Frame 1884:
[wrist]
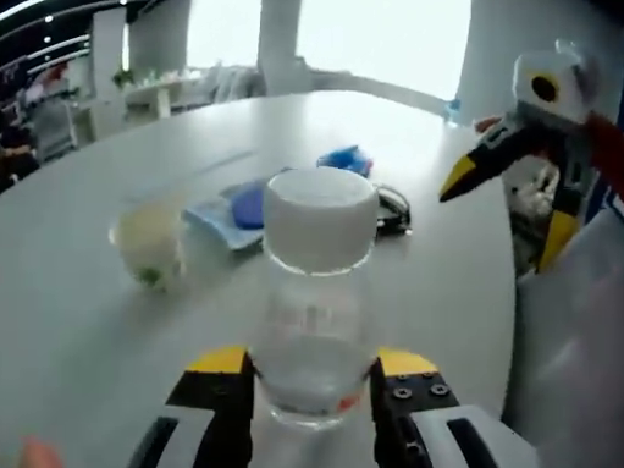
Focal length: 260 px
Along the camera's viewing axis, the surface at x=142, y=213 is 0.217 m out.
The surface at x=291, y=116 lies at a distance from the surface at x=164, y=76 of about 2.898 m.
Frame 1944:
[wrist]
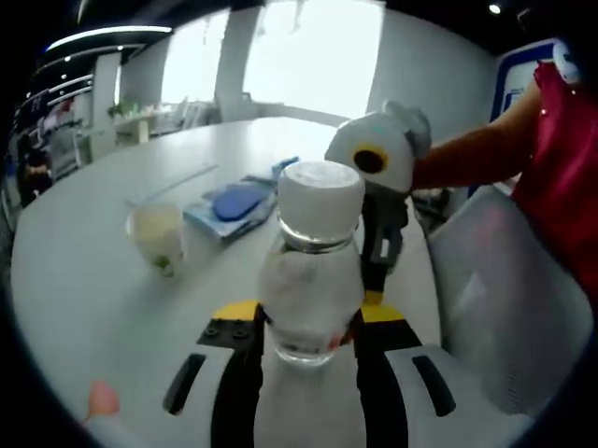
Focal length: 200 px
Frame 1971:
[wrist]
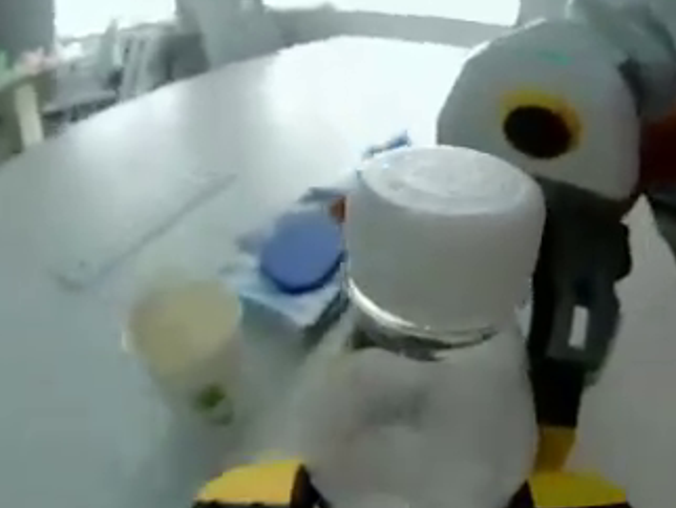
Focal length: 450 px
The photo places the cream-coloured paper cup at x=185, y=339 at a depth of 0.248 m.
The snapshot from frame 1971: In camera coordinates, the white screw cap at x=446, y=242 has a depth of 0.061 m.
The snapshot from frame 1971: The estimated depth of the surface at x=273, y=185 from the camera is 0.556 m.
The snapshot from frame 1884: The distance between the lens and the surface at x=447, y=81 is 1.751 m.
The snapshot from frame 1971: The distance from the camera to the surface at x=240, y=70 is 1.302 m.
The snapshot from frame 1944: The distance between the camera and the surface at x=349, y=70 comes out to 1.842 m.
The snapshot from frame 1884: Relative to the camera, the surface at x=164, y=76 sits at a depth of 2.467 m.
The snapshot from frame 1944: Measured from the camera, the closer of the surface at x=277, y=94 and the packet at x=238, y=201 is the packet at x=238, y=201.
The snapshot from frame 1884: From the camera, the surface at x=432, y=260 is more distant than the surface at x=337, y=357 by 0.237 m.
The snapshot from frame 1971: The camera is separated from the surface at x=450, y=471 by 0.076 m.
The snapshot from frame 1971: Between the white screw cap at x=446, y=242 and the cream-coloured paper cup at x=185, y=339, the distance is 0.221 m.
